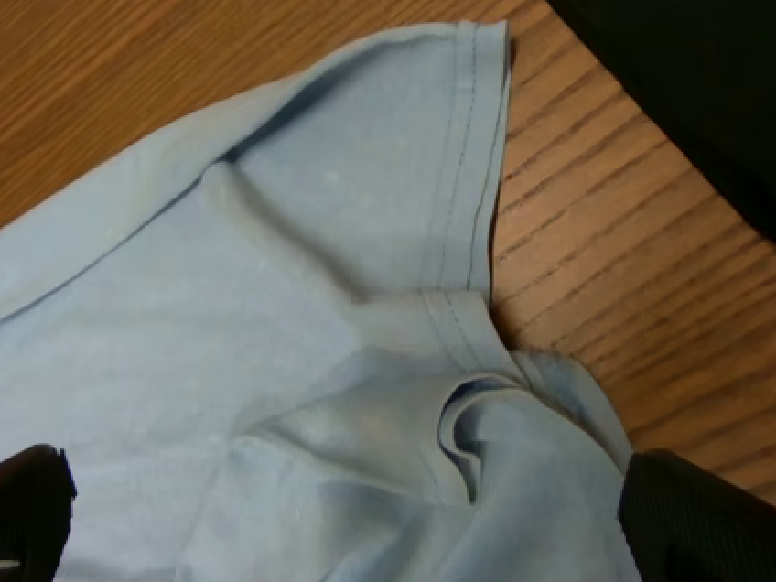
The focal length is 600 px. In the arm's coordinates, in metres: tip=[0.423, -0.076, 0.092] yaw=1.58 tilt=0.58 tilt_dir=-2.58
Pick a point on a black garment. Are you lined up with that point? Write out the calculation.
Black garment: at (760, 35)
Going straight down, the gripper lands at: (440, 394)
Offset right in the image ≈ 0.088 m
Offset up in the image ≈ 0.101 m
Image right, in the arm's axes = (cos(yaw), sin(yaw)) = (cos(1.58), sin(1.58)) = (-0.009, 1.000)
Image up, in the arm's axes = (-sin(yaw), cos(yaw)) = (-1.000, -0.009)
Move = offset right × image right + offset up × image up = 0.088 × (-0.009, 1.000) + 0.101 × (-1.000, -0.009) = (-0.102, 0.087) m
New position = tip + move = (0.423, -0.076) + (-0.102, 0.087) = (0.321, 0.011) m
Length of the move = √((-0.102)² + 0.087²) = 0.134 m
Lined up (within 0.02 m)? 0.134 ≥ 0.02, so no
